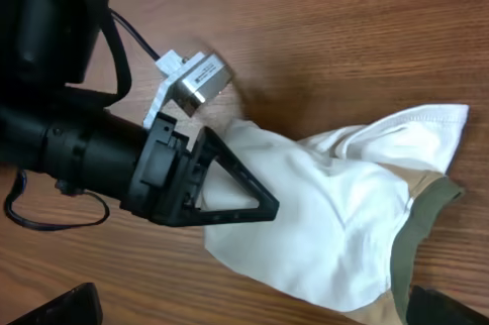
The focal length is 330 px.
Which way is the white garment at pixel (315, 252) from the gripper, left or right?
Right
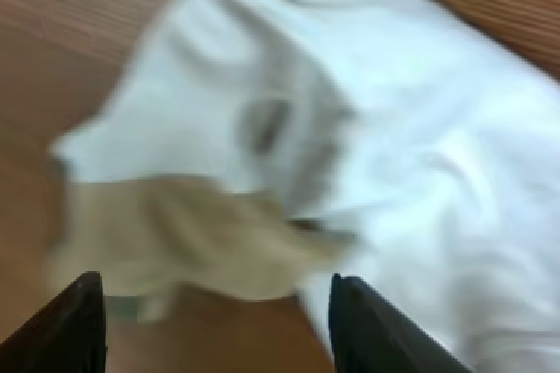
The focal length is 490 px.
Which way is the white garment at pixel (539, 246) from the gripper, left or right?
Right
